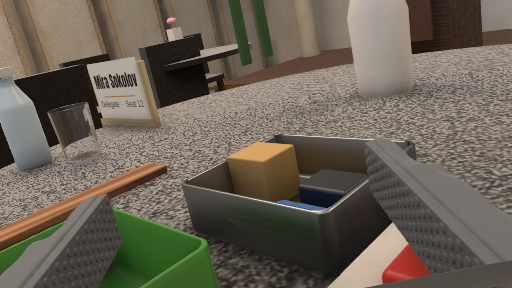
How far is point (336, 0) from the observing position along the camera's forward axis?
6.323 m

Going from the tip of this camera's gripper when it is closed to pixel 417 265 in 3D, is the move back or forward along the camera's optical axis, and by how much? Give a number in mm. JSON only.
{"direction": "back", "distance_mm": 24}

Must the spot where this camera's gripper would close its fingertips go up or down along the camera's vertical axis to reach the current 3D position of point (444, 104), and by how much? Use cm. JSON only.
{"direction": "up", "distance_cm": 7.9}

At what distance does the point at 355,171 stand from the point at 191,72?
2614mm

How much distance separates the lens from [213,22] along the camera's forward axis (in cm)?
626.6

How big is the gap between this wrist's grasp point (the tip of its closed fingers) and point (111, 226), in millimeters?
56

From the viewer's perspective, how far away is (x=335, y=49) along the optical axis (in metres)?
6.451

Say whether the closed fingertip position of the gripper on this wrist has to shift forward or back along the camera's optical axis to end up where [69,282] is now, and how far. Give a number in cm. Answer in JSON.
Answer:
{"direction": "back", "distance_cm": 4.7}

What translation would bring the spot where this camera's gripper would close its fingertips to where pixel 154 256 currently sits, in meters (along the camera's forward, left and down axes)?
(0.115, 0.065, 0.058)

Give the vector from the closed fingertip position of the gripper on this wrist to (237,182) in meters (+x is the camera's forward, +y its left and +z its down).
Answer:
(0.230, 0.011, 0.016)

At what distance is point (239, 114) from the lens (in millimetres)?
849

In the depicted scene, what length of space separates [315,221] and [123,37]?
5469 mm

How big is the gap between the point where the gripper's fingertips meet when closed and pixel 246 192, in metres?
0.227

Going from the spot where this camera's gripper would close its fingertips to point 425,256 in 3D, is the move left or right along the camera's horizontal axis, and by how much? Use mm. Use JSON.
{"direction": "right", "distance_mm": 58}

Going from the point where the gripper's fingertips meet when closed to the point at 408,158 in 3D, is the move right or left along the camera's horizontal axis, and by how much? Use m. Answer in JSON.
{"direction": "right", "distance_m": 0.061}

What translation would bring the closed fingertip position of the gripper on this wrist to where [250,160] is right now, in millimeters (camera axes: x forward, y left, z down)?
(206, -2, -6)

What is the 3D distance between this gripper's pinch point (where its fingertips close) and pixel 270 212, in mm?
123

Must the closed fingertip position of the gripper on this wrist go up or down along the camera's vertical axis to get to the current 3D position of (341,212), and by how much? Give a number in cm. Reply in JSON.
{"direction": "down", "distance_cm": 2.4}

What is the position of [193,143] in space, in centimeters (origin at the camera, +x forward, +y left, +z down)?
(70.4, 10.3, -0.1)

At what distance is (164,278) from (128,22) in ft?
18.276
